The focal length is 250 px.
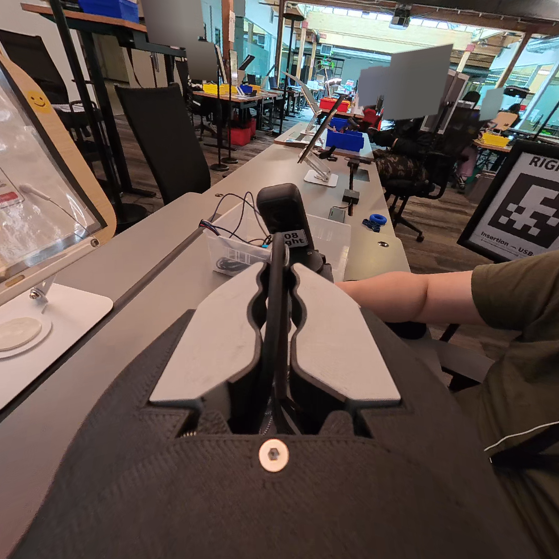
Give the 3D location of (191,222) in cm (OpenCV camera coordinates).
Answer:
(-25.7, -16.6, 73.0)

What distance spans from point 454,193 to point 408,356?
4.79 metres

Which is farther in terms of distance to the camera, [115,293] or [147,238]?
[147,238]

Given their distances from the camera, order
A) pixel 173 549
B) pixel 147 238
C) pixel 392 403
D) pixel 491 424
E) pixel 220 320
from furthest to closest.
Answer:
pixel 147 238, pixel 491 424, pixel 220 320, pixel 392 403, pixel 173 549

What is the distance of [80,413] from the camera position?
1.024ft

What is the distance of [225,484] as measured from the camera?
0.149 ft

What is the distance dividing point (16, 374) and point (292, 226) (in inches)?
16.36

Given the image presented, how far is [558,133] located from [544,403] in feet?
22.71

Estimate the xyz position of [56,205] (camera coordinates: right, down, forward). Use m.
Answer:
(-0.294, -0.097, 0.331)

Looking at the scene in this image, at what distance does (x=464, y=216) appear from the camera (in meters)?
3.14

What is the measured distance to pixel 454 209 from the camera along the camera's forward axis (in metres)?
3.31

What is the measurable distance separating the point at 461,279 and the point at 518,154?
1.639 ft

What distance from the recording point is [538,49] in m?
4.79

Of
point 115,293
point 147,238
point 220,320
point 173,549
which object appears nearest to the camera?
point 173,549

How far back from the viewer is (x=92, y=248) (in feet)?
1.17

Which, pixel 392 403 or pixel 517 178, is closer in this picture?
pixel 392 403

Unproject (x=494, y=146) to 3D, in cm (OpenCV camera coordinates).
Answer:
(295.8, -182.7, 342.6)

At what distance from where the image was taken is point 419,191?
1.96 meters

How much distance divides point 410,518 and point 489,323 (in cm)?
48.3

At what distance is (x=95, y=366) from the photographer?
36.2 centimetres

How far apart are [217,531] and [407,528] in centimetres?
3.1

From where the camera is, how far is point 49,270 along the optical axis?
0.31 metres
